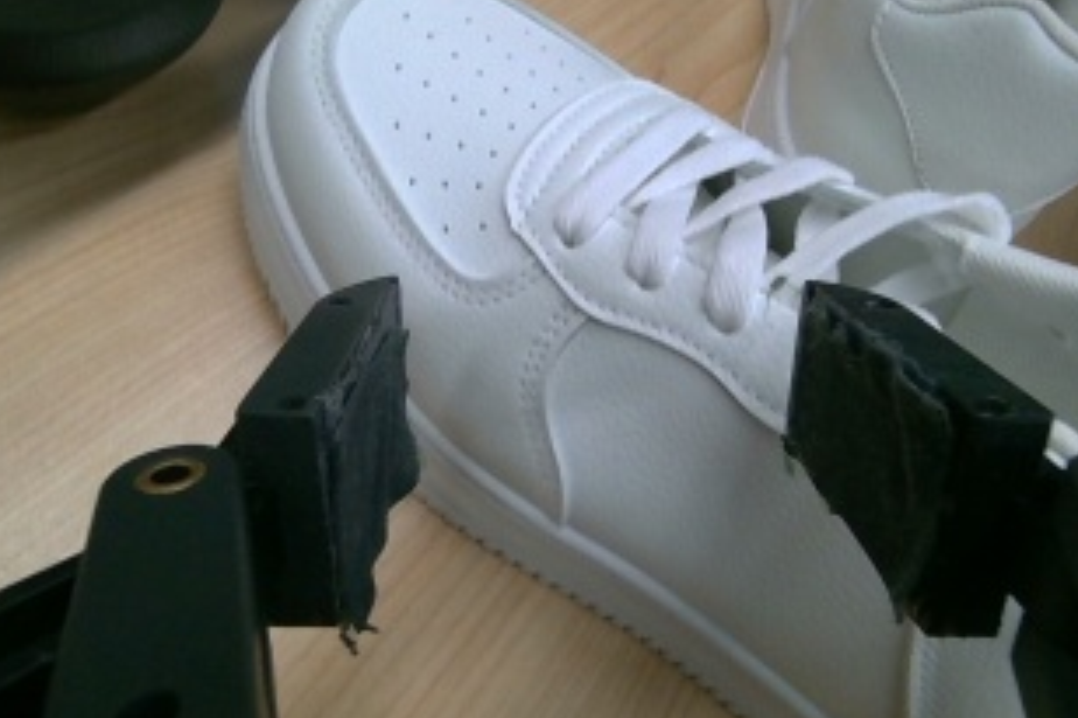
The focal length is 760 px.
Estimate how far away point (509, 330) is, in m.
0.147
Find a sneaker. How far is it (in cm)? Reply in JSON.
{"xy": [600, 236], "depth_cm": 14.3}
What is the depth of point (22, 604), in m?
0.064
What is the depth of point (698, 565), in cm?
14.8
